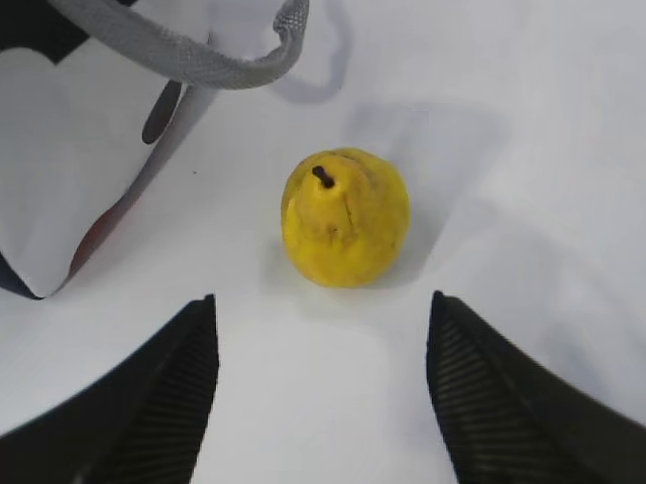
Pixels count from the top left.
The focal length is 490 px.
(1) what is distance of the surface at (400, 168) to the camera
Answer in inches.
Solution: Estimated at 12.6 in.
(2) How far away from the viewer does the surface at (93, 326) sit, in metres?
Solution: 0.269 m from the camera.
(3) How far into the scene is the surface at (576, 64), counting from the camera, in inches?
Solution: It's 14.5 in away.
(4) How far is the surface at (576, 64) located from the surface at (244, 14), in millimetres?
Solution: 257 mm
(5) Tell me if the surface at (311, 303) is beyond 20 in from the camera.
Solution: no
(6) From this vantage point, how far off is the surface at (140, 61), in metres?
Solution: About 0.176 m.
